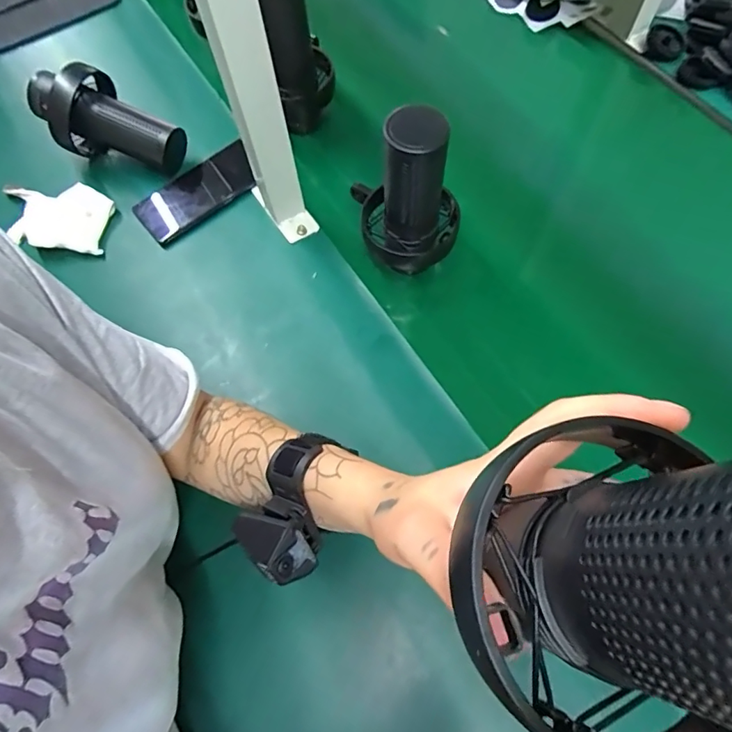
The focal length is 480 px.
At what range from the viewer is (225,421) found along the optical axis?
1.192 feet

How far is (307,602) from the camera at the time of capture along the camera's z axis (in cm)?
42.0

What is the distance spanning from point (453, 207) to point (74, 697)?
0.47 m

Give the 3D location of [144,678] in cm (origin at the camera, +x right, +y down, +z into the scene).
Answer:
(-11.2, 15.8, 24.2)

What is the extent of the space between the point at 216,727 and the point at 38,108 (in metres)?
0.65

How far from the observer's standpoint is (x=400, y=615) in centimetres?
41.6

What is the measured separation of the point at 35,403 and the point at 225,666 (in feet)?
0.92

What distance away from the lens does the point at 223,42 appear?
1.210 feet

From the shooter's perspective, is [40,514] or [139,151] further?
[139,151]

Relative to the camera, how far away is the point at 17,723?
17.9 cm

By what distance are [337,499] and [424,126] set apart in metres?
0.30

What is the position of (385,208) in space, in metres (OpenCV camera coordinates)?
(0.020, -0.156, 0.471)

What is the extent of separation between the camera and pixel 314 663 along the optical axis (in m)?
0.40

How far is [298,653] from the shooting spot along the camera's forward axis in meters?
0.40

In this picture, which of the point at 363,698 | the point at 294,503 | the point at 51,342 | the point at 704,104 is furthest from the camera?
the point at 704,104

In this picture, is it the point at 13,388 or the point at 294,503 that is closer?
the point at 13,388

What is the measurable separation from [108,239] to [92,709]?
489 mm

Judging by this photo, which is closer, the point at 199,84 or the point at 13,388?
the point at 13,388

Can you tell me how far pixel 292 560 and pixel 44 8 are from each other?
906 millimetres

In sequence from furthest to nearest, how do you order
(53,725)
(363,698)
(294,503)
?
(363,698), (294,503), (53,725)

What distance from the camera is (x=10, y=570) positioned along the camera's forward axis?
183 mm

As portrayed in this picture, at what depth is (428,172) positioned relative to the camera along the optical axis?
39.5 cm

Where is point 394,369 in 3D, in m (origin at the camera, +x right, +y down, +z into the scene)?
(0.029, 0.003, 0.487)
